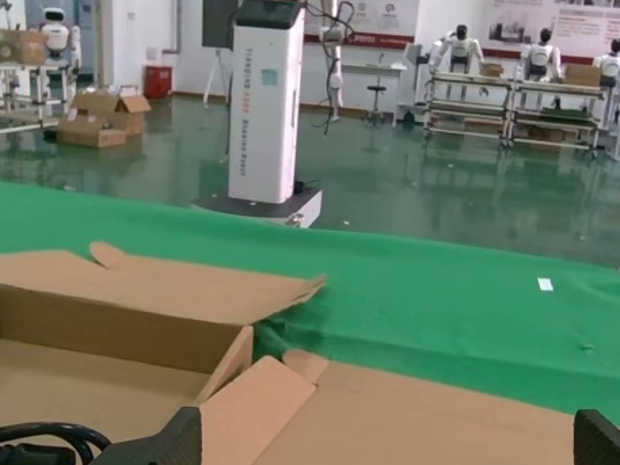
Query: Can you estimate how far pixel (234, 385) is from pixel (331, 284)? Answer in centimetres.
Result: It's about 29.5 centimetres.
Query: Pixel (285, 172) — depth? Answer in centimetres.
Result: I'd say 267.1 centimetres.
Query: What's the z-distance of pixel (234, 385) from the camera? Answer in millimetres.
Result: About 383 millimetres.
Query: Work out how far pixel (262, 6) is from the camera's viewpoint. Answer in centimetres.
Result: I'd estimate 248.8 centimetres.
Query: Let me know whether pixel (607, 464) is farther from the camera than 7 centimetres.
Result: Yep
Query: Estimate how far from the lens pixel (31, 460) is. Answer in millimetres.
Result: I'd estimate 344 millimetres.
